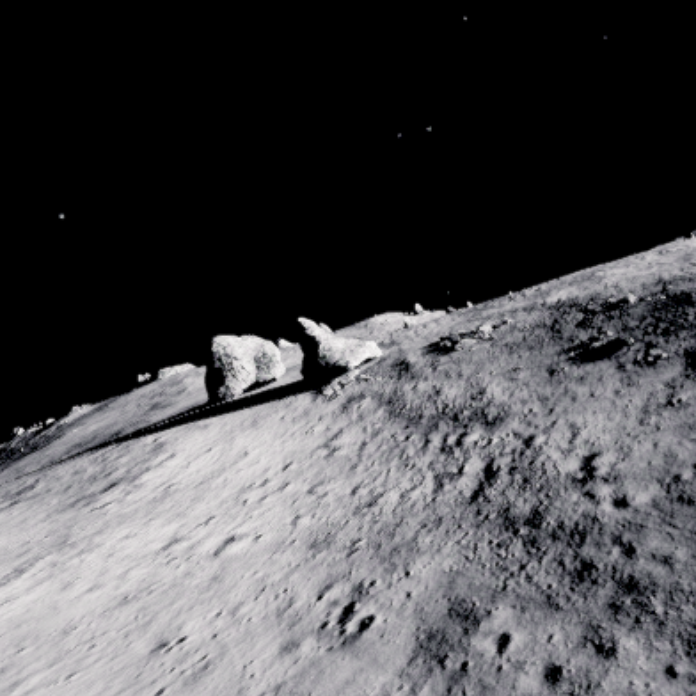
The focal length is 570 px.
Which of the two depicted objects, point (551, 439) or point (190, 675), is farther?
point (551, 439)

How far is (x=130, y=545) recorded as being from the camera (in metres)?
28.0

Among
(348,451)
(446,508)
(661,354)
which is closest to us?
(446,508)

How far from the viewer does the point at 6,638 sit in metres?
21.5

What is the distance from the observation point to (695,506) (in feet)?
46.2

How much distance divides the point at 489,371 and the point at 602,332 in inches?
310

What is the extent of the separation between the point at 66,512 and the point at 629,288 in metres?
40.4

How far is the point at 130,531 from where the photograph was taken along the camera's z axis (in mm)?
29836

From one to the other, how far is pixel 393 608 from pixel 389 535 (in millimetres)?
5529

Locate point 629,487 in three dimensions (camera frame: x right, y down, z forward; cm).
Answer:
(881, 434, 1716)

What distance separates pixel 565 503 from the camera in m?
18.1

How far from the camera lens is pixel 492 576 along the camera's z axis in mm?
15265

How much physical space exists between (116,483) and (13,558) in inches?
359

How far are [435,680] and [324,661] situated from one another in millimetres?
3574

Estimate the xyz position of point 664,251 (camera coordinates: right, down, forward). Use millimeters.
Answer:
(35017, -10572, 57765)

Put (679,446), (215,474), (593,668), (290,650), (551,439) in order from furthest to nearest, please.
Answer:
(215,474)
(551,439)
(679,446)
(290,650)
(593,668)

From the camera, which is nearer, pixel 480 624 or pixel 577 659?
pixel 577 659

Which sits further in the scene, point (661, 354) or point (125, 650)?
point (661, 354)

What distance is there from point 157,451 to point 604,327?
108 ft

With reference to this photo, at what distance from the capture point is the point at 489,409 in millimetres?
31709

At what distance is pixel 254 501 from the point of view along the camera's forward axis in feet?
97.4

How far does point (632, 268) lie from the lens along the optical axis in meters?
50.4

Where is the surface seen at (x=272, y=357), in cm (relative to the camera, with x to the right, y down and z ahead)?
(-720, 78, 5922)
